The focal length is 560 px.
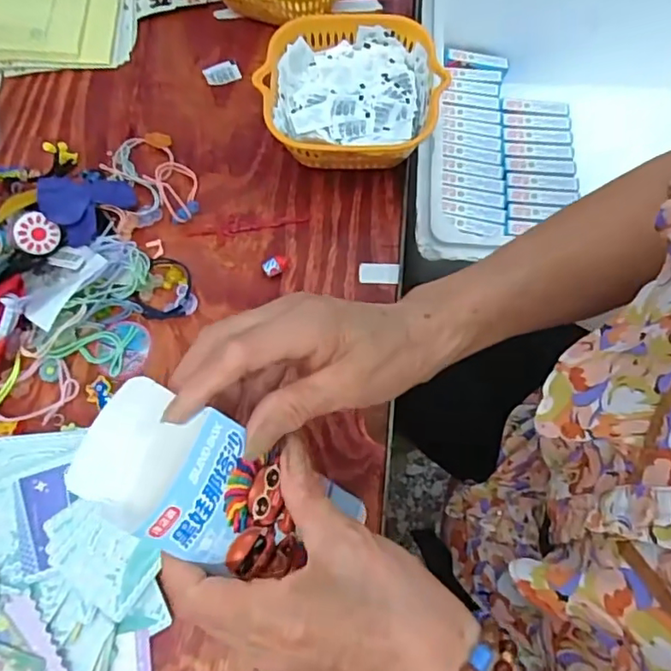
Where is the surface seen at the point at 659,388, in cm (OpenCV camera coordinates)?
(13.4, 2.1, 23.5)

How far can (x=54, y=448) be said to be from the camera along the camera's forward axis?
396 millimetres

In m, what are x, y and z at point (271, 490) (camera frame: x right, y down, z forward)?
(-0.031, 0.076, 0.281)

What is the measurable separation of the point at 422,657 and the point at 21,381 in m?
0.339

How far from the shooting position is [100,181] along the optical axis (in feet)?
1.490

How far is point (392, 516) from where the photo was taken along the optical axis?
0.987m

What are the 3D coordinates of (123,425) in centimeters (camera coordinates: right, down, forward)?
(-10.1, 4.3, 27.1)

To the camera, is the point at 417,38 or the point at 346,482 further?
the point at 417,38

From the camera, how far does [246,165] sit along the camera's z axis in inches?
19.13

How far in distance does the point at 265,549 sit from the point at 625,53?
2.674 feet

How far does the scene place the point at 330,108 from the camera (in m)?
0.462

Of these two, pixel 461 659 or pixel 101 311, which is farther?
pixel 101 311

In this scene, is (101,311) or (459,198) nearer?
(101,311)

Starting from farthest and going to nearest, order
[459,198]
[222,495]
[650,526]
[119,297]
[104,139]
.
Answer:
[459,198] → [104,139] → [119,297] → [222,495] → [650,526]

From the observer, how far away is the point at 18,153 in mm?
484

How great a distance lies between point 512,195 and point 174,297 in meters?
0.472

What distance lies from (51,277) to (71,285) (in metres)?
0.029

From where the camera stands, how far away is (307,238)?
1.508ft

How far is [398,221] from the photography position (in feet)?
1.511

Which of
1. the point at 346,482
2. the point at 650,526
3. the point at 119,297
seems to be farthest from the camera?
the point at 119,297

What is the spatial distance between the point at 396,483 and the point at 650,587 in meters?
0.799

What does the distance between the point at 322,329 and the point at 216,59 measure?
0.378 meters

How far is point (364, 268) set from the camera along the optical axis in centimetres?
44.8
